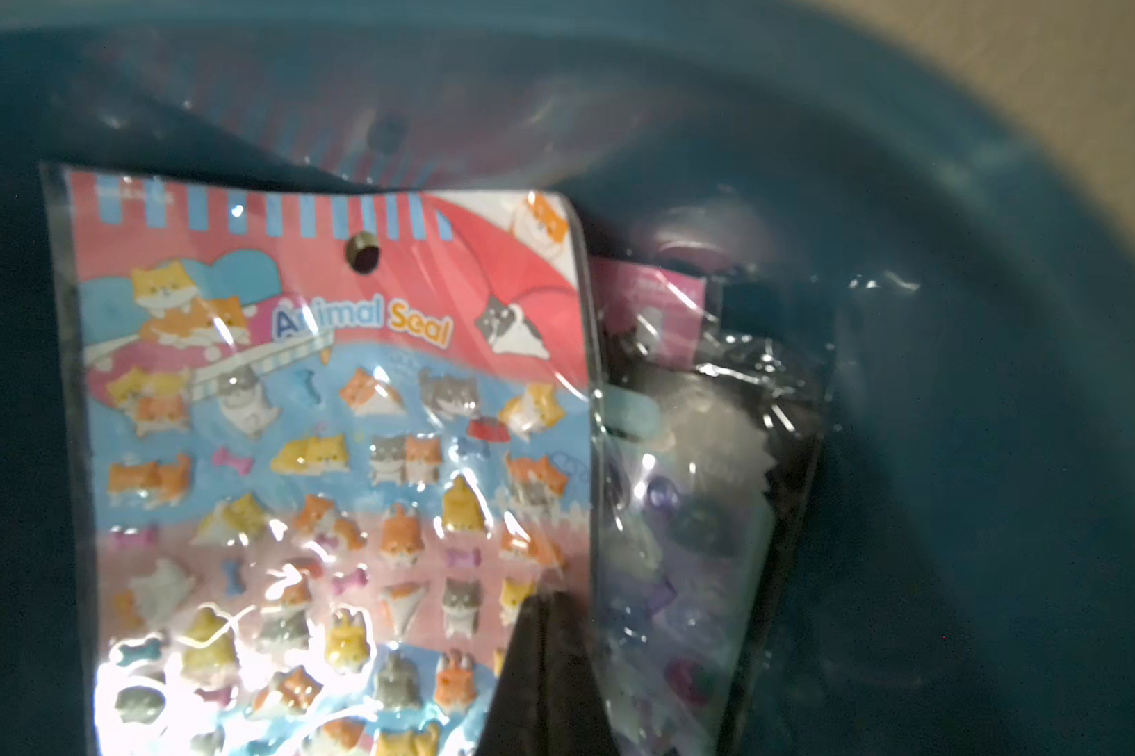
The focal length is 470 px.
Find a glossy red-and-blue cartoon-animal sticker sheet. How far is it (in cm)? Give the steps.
Location: (338, 429)
Opposite edges: (86, 476), (589, 476)
Span in the image = 589 − 86 = 503 px
Real span ≈ 9.8 cm
Distance from the camera = focal length × real span ÷ span in the image = 470 × 9.8 ÷ 503 = 9.2 cm
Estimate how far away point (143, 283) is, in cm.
8.8
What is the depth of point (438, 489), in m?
0.094
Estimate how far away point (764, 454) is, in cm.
8.7
